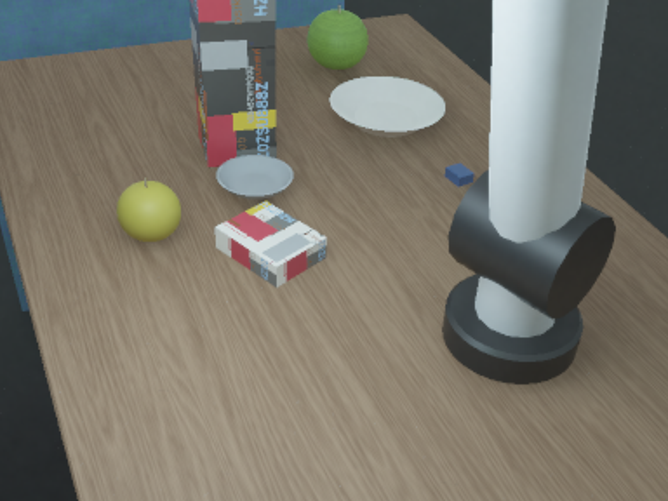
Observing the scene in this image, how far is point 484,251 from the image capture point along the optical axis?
2.283 ft

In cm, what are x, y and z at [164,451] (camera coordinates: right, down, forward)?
(-13.0, 15.4, 66.8)

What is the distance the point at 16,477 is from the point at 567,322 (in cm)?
102.4

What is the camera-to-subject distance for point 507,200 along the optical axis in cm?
65.2

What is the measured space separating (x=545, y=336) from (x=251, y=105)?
421 millimetres

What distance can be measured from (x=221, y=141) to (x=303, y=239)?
7.64 inches

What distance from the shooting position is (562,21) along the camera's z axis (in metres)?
0.532

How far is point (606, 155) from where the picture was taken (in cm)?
232.3

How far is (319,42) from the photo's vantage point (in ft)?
3.821

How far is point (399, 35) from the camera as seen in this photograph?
4.299ft

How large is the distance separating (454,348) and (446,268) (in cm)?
13.1

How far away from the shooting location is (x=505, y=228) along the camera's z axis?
0.673 metres

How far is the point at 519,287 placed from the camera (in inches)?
27.01

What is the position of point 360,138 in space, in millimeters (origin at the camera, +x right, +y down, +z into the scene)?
(33, -136, 1063)

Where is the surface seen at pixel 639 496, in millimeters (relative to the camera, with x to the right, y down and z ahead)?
(234, 189, 646)

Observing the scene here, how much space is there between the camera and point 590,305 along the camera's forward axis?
827 mm

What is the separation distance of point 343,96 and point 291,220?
293 millimetres
